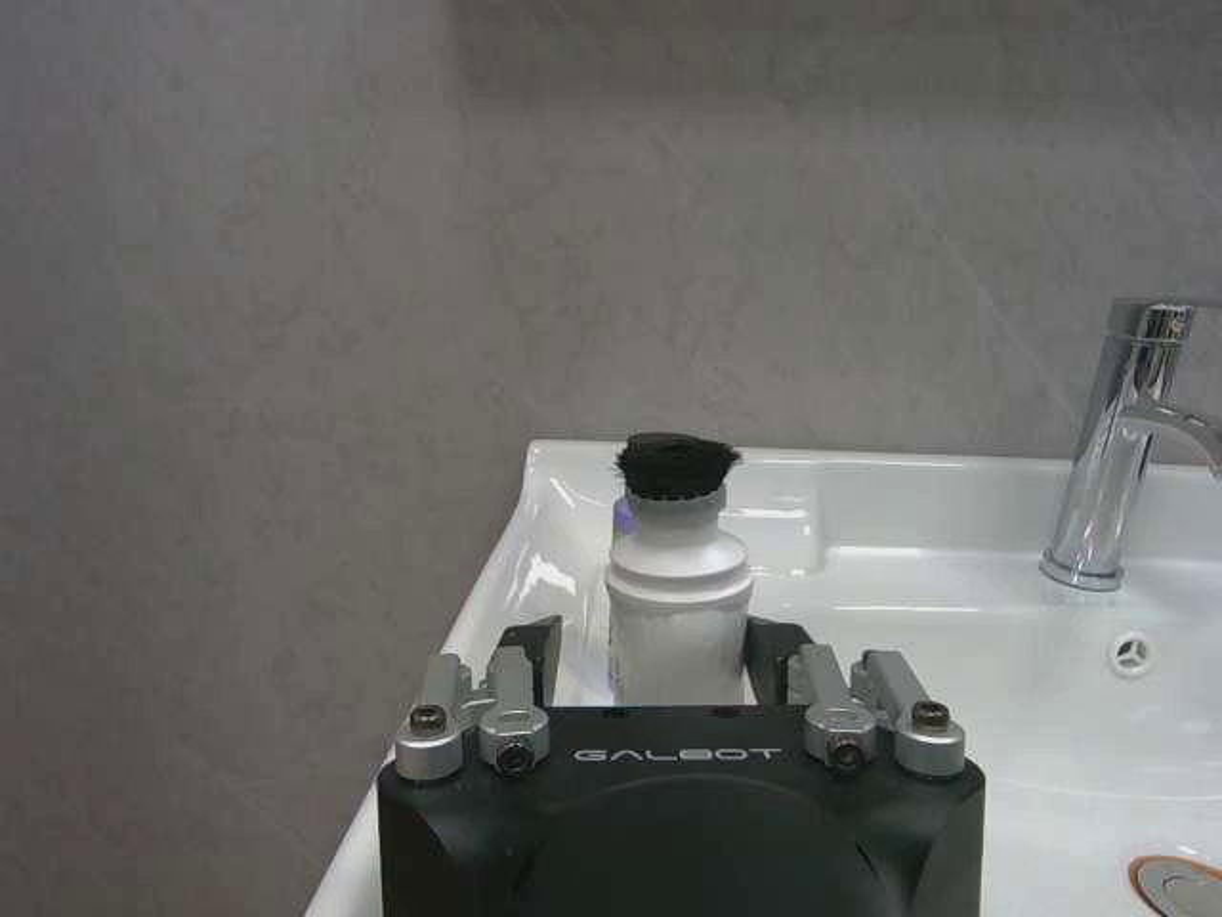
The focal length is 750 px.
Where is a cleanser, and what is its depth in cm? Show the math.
Position in the image: (674, 602)
Edges: (608, 569), (749, 569)
Apparent span = 749 - 608 = 141 px
Actual span ≈ 3.8 cm
Distance from the camera = focal length * actual span / apparent span = 750 * 3.8 / 141 = 20.2 cm
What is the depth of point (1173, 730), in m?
0.471
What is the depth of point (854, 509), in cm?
55.5
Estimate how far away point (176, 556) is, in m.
0.606
